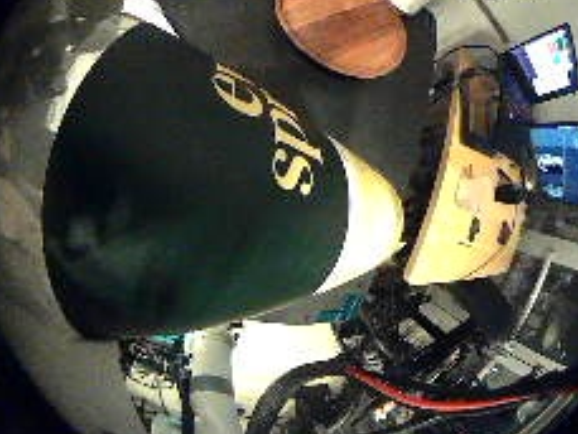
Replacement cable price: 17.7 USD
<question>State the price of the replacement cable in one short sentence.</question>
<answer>The replacement cable costs 17.7 USD.</answer>
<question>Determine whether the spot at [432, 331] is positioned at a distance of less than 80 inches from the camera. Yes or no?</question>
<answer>yes</answer>
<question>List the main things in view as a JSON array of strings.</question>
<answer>["dark green object with gold lettering", "round wooden object", "light wood-coloured object", "screens", "black and red cables"]</answer>
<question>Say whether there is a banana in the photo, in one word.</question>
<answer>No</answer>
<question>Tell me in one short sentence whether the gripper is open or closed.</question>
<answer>I can't tell whether the gripper is open or closed, as its jaws aren't clearly visible.</answer>
